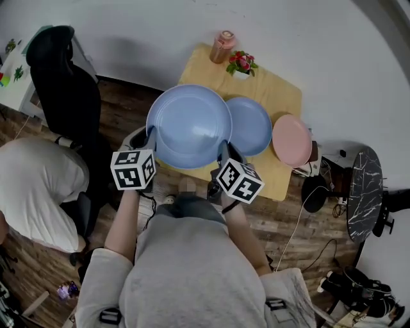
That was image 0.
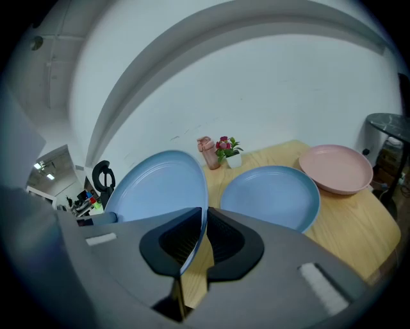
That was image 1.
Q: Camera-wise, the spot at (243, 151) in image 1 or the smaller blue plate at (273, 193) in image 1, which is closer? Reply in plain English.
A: The smaller blue plate at (273, 193) in image 1 is closer to the camera.
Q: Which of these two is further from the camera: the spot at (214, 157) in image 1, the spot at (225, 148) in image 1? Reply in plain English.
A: The spot at (214, 157) in image 1 is further.
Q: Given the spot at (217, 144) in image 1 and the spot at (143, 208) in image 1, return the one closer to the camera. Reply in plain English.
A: The spot at (143, 208) in image 1 is nearer the lens.
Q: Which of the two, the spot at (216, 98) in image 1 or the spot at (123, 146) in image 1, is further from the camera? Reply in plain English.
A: Probably the spot at (123, 146) in image 1.
